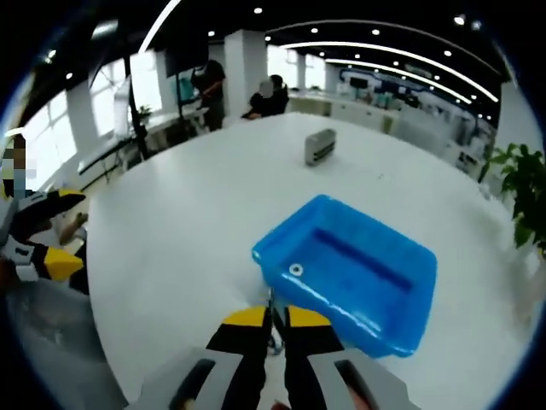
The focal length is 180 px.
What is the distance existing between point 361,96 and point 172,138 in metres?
4.385

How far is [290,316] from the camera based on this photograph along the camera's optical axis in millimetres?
86

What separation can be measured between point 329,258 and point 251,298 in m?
0.104

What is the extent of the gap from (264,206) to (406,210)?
0.266 meters

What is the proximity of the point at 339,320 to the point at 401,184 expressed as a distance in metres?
0.369

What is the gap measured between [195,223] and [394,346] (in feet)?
0.961

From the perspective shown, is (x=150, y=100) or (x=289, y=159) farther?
(x=150, y=100)

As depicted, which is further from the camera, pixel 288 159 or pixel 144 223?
pixel 288 159

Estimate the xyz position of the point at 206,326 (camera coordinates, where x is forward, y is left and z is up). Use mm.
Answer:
(151, 69, -109)

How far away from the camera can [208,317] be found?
0.159 meters

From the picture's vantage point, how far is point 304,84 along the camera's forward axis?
165.98 inches

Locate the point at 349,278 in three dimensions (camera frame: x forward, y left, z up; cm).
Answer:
(18.8, -8.6, -6.9)

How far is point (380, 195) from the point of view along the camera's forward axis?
0.314m

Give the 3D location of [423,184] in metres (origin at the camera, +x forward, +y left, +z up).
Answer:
(0.356, -0.395, 0.091)

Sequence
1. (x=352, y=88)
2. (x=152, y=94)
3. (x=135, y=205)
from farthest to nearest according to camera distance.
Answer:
(x=352, y=88) → (x=152, y=94) → (x=135, y=205)

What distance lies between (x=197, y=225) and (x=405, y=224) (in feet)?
1.126

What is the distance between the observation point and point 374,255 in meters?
0.199

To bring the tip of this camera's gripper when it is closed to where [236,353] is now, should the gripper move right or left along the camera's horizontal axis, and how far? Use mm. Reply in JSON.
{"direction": "left", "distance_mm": 18}

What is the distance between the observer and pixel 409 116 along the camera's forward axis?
0.901 metres

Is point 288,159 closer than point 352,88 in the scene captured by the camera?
Yes

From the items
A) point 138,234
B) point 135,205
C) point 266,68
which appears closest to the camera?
point 138,234

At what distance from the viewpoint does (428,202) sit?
0.297 metres

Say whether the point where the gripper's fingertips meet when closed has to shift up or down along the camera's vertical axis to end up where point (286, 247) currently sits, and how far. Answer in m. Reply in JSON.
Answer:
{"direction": "up", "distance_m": 0.030}

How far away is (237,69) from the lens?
2.494 metres

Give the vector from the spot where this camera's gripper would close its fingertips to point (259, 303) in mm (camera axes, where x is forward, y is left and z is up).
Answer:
(48, 20, -26)

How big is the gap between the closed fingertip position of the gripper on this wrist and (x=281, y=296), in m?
0.056

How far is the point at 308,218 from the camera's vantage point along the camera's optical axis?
21.3 centimetres
